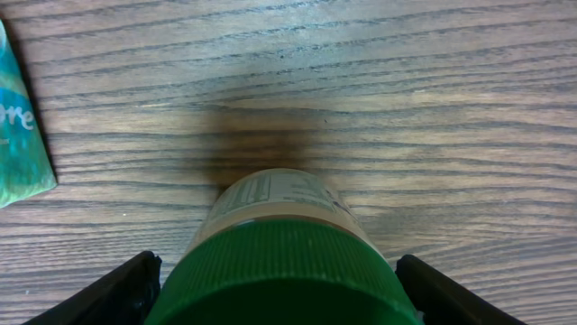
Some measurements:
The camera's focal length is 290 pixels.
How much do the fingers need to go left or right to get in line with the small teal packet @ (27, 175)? Roughly 10.1cm to the left for the small teal packet @ (27, 175).
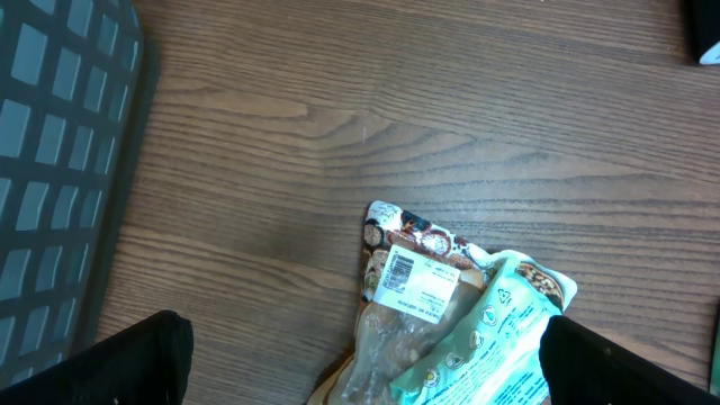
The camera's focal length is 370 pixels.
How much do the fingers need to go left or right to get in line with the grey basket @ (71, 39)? Roughly 15.2cm to the left for the grey basket @ (71, 39).
